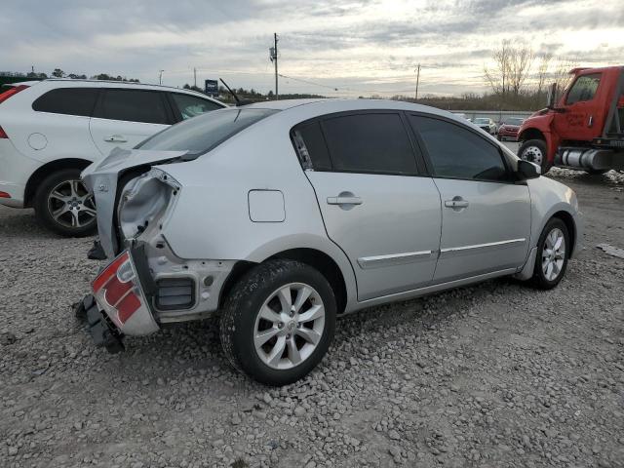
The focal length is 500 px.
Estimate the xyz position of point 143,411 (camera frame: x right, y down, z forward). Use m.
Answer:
(-0.85, 0.90, 2.54)

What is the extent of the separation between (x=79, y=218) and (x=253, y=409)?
13.3 ft

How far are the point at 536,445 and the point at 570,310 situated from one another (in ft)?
6.44

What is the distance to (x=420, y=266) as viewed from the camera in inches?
131

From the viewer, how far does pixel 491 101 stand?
2359 inches

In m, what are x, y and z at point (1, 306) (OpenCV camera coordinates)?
(-2.30, 0.54, 3.72)

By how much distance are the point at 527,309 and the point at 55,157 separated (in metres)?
4.98

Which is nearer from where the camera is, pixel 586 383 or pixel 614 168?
pixel 586 383

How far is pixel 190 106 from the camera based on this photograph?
6.78 metres

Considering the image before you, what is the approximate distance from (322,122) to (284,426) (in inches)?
67.2

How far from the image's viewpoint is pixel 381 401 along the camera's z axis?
8.87 feet

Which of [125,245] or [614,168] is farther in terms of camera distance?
[614,168]

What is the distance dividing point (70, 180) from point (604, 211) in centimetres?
803

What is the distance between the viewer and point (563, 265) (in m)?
4.53

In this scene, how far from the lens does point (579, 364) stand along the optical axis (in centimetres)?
315

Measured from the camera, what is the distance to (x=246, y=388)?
277cm

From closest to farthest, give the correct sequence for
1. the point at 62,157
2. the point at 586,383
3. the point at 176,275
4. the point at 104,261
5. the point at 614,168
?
the point at 176,275
the point at 586,383
the point at 104,261
the point at 62,157
the point at 614,168

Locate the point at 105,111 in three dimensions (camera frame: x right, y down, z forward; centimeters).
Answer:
(-247, -147, 602)

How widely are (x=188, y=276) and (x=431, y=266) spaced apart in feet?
5.57

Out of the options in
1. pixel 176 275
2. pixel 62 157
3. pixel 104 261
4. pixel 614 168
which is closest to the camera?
pixel 176 275

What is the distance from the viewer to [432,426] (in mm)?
2494

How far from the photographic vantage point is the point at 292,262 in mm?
2697

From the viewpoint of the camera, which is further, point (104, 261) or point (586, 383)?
point (104, 261)
